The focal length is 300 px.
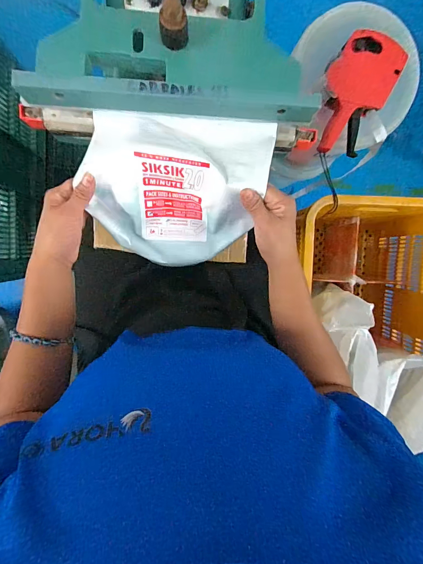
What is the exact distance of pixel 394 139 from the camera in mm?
1320

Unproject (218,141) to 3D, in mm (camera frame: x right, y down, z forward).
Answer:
(9, -186, 392)

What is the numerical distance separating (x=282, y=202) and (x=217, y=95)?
0.15 meters

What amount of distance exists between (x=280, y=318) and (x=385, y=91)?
48.7cm

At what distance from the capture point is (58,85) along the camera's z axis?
0.34 meters

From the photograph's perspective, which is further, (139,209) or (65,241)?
(139,209)

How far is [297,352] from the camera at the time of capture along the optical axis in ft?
1.35

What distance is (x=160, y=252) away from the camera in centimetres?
46.0

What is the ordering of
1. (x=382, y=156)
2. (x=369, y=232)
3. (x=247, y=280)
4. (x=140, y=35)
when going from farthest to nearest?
1. (x=382, y=156)
2. (x=369, y=232)
3. (x=247, y=280)
4. (x=140, y=35)

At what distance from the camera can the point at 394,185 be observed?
1344 millimetres

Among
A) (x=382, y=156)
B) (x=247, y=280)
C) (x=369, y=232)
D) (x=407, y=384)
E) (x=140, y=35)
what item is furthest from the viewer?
(x=382, y=156)

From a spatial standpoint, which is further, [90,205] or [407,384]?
[407,384]

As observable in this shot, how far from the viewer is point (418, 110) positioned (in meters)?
1.23

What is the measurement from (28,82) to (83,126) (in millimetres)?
85

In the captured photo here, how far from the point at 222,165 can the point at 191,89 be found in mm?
92

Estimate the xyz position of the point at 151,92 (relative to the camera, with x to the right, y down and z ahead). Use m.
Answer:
(-0.070, -0.219, 0.343)

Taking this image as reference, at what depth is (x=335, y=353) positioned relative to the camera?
1.325 feet

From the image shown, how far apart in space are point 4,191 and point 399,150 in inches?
58.57

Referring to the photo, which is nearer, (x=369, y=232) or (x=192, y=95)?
(x=192, y=95)

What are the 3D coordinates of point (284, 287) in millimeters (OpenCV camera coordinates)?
(97, 7, 395)

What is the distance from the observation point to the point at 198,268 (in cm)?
53.9

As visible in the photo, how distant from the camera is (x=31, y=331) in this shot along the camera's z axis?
35.5 centimetres

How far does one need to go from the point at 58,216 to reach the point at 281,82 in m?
0.33
